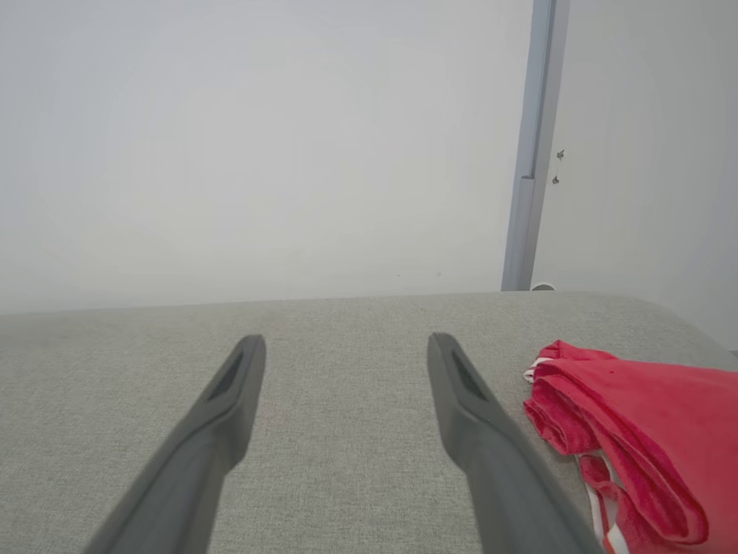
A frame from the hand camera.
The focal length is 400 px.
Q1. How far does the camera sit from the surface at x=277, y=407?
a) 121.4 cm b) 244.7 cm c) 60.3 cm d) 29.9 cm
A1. d)

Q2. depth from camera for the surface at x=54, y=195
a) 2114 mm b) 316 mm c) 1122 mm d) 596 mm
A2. d)

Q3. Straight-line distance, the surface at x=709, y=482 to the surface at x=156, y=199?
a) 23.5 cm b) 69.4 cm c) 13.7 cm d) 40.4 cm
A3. b)

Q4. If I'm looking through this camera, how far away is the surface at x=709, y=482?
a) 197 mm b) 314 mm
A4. a)

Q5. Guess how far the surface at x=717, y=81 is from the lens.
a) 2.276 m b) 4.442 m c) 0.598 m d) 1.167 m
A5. c)

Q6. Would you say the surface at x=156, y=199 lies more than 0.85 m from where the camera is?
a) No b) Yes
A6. a)

